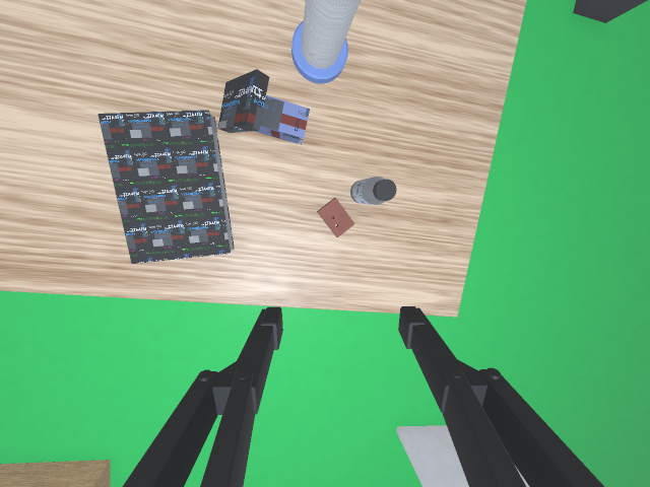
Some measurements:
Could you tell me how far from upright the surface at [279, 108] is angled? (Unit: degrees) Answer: 90°
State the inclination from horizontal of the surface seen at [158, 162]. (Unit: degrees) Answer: 0°
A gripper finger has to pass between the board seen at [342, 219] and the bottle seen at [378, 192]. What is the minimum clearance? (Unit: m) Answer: 0.025 metres
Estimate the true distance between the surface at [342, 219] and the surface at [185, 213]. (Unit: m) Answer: 0.259 metres
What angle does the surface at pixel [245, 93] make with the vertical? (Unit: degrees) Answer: 35°
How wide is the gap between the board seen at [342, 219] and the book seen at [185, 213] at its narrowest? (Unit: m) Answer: 0.152 metres
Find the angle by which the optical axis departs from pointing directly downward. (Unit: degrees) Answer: 13°
